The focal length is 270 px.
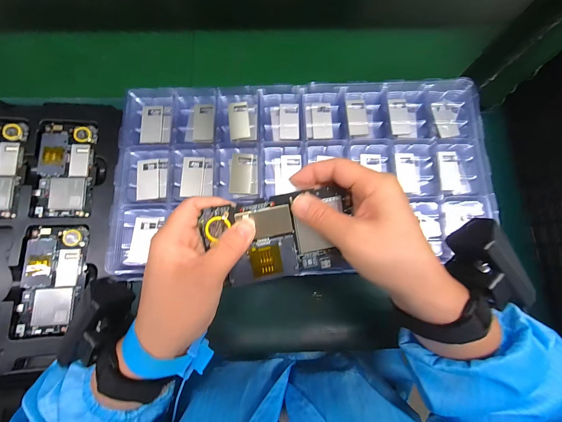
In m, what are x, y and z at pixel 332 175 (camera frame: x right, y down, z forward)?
(0.039, -0.026, 0.201)

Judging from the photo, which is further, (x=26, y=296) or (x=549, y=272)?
(x=549, y=272)

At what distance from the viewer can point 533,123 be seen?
0.371 m

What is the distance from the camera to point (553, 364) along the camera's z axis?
19.8 centimetres

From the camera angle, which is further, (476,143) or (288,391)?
(476,143)

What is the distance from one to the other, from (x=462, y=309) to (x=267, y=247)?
0.467 feet

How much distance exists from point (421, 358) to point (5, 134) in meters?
0.538

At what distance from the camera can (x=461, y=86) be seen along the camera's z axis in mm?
303

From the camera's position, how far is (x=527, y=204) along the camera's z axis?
386mm

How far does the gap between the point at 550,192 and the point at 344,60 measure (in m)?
0.485

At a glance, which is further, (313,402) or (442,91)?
(442,91)

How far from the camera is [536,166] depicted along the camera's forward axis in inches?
14.62

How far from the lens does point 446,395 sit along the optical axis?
0.212 meters

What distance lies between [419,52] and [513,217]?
1.354ft

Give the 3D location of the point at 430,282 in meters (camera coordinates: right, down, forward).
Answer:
(0.097, 0.046, 0.173)

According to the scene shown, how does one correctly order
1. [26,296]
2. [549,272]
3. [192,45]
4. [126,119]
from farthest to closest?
[192,45], [549,272], [26,296], [126,119]

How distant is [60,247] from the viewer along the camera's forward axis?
33.6 cm

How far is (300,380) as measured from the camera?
253mm

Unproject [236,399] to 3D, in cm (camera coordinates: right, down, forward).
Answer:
(-3.8, 16.2, 23.0)

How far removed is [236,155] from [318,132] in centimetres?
9.3

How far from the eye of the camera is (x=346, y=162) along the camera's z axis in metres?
0.196

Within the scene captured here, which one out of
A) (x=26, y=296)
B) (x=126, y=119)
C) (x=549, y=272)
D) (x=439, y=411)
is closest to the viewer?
(x=439, y=411)

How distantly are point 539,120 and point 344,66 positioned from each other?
41.1 cm
